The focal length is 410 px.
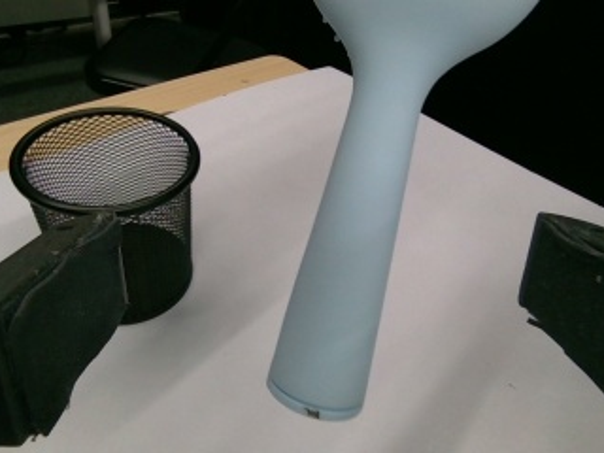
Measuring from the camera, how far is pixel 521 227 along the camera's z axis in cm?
38.8

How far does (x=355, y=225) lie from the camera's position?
11.6 centimetres

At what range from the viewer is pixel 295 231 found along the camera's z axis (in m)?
0.331

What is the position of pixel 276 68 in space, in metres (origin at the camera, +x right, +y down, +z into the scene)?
(-0.037, -0.227, 0.590)

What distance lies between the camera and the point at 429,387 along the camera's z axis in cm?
25.6

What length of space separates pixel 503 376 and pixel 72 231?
28.0 centimetres

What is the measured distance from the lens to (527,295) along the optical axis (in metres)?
0.092

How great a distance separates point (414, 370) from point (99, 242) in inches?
9.16

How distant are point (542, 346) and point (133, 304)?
0.922ft

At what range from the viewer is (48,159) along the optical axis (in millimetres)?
219

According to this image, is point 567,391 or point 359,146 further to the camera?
point 567,391

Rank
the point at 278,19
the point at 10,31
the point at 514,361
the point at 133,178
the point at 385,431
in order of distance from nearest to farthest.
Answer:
the point at 385,431 < the point at 133,178 < the point at 514,361 < the point at 278,19 < the point at 10,31

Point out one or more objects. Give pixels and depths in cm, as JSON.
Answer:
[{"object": "cup", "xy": [104, 159], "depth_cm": 24.7}]

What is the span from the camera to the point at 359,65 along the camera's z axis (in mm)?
114

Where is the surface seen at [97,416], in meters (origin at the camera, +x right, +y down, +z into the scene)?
(-0.106, 0.099, 0.210)

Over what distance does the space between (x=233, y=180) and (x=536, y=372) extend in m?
0.275

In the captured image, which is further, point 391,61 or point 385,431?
point 385,431

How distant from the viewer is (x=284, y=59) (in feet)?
2.011
